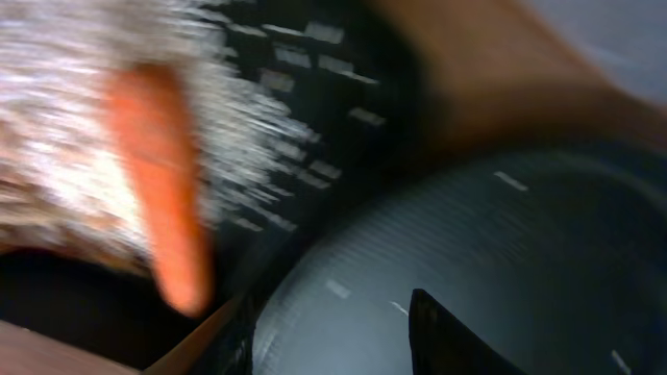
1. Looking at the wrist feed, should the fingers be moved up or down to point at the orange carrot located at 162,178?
up
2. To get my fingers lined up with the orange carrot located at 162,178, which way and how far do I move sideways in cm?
6.7 to the left
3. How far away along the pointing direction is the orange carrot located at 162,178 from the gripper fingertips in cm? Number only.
5.0
